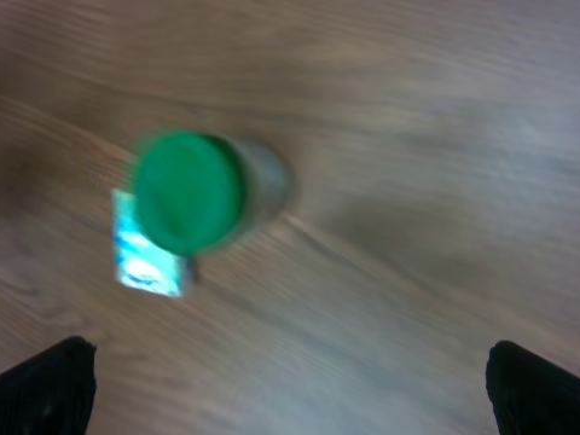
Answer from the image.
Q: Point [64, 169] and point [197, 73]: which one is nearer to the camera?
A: Point [197, 73]
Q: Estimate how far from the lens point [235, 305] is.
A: 29.7 cm
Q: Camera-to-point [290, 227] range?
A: 27.4 cm
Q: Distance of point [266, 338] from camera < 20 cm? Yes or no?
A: No
